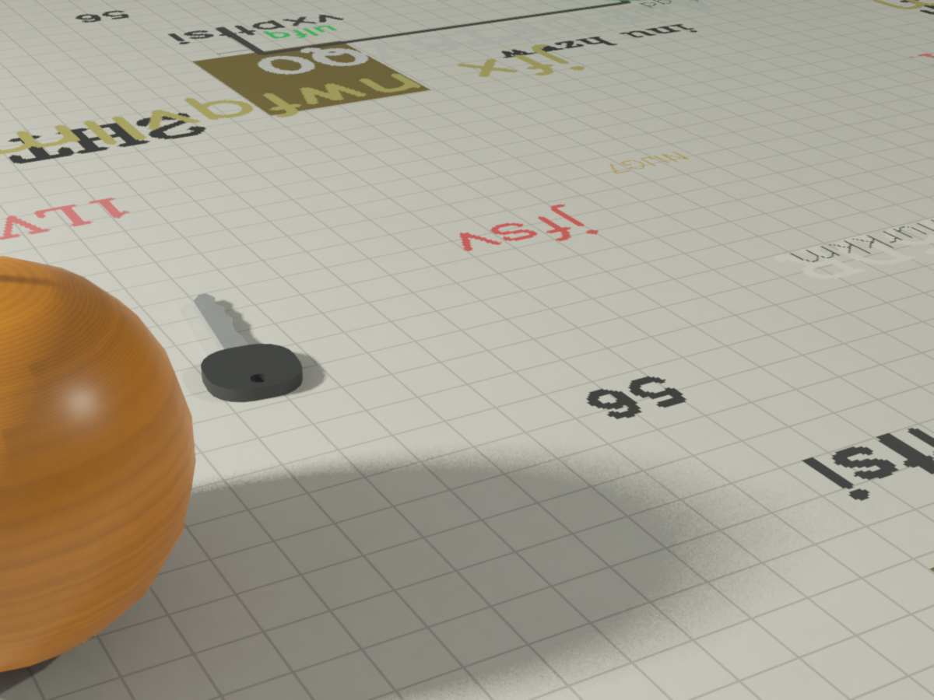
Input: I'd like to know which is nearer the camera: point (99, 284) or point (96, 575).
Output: point (96, 575)
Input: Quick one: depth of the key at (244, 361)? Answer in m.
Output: 0.337
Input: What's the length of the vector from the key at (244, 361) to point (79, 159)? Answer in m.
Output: 0.154
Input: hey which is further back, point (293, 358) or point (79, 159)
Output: point (79, 159)
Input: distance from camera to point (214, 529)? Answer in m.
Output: 0.283
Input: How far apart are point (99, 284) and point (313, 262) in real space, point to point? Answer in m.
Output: 0.053
